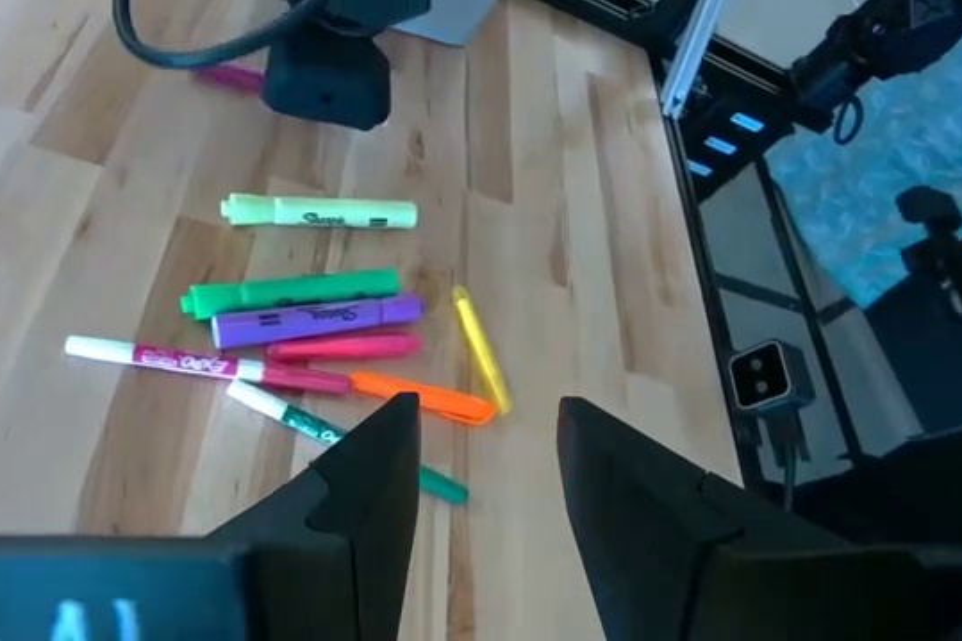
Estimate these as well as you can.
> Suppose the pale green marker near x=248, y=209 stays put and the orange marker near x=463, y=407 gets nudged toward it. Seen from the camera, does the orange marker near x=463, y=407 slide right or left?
left
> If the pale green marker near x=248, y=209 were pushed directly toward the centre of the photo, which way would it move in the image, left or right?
right
